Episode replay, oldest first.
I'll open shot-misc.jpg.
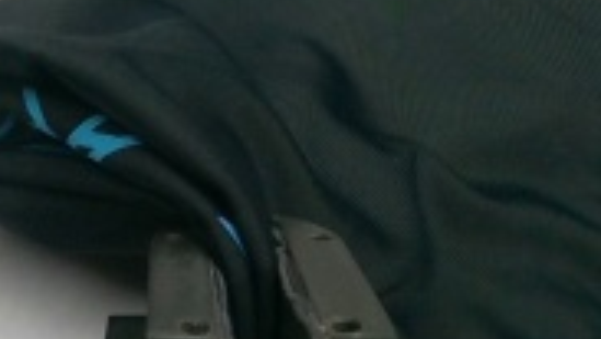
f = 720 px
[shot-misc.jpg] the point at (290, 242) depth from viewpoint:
100 mm
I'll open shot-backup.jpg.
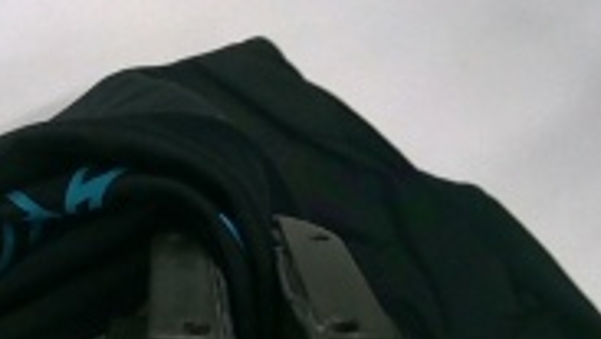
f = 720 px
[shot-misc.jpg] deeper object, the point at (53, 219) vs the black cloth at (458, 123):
the black cloth at (458, 123)
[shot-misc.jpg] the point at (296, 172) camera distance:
129 mm
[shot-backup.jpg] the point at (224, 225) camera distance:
99 mm
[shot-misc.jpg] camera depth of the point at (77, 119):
94 mm
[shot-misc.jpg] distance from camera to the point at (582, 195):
165 mm
